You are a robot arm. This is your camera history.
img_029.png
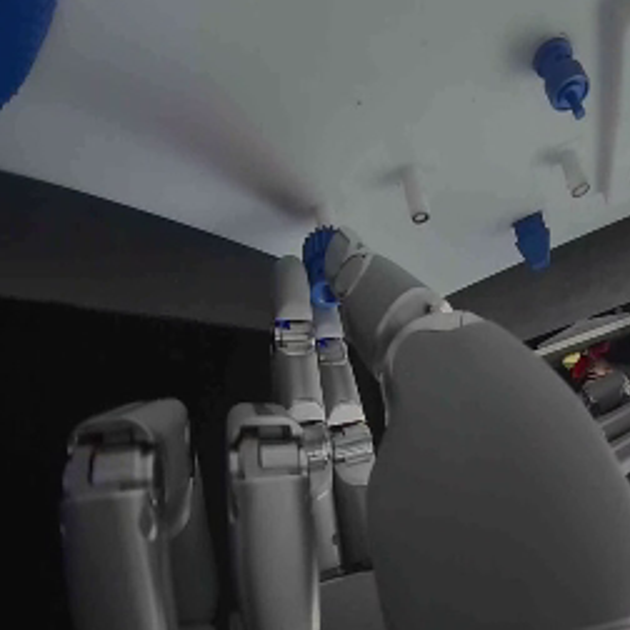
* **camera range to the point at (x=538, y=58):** 3 inches
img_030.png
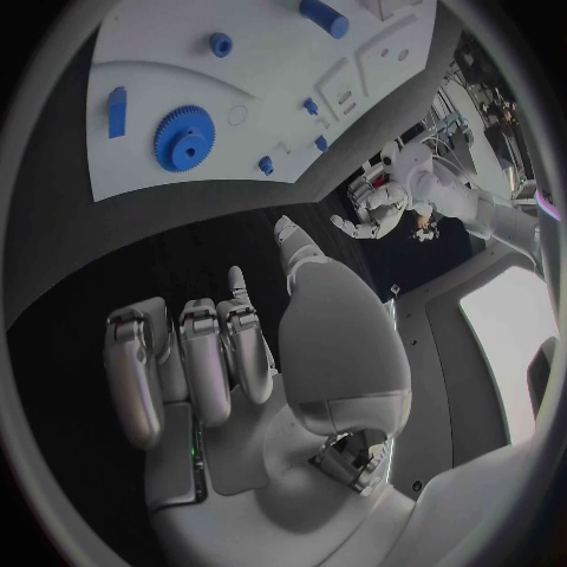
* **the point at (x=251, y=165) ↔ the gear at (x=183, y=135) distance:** 5 inches
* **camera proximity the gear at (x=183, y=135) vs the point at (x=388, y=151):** the gear at (x=183, y=135)
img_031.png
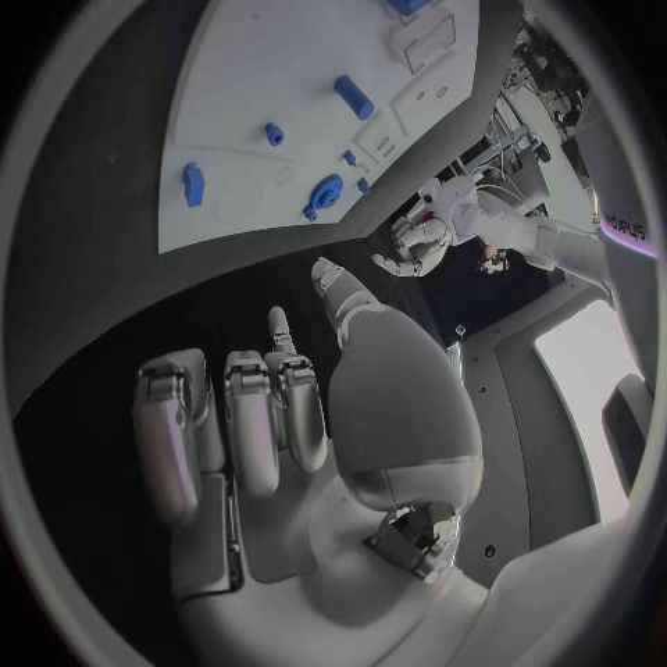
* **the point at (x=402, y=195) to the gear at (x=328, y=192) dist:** 17 inches
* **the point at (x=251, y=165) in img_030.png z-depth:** 9 inches
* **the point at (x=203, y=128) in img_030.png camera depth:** 4 inches
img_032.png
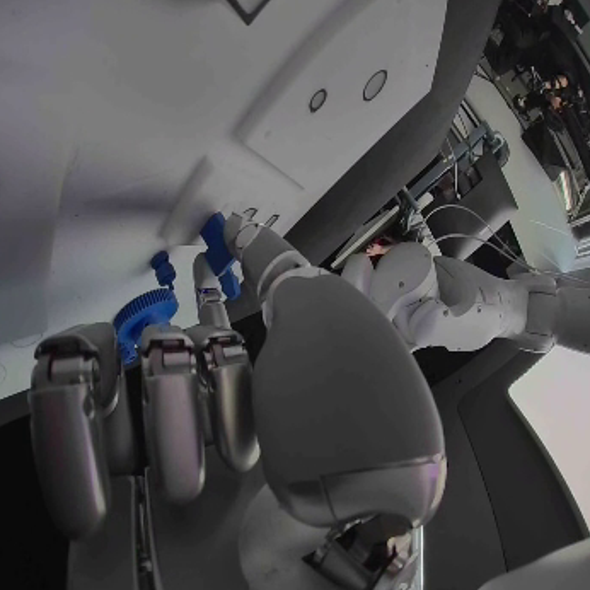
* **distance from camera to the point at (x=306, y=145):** 6 inches
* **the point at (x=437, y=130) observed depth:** 13 inches
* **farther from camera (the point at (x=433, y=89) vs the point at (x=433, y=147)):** the point at (x=433, y=147)
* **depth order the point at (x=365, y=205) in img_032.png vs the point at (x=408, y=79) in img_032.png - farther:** the point at (x=365, y=205) in img_032.png
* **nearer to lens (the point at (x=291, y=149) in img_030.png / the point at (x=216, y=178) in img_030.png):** the point at (x=216, y=178) in img_030.png
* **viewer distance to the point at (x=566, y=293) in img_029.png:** 13 inches
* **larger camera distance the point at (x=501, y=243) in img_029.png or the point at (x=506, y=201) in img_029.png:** the point at (x=501, y=243) in img_029.png
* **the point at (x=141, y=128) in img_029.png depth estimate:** 4 inches
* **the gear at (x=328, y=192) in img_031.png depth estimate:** 10 inches
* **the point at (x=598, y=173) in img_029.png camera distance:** 5 inches
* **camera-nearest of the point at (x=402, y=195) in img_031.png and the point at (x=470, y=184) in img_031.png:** the point at (x=470, y=184) in img_031.png
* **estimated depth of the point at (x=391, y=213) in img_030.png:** 10 inches
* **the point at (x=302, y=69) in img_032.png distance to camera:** 3 inches
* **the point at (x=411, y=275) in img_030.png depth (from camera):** 91 inches
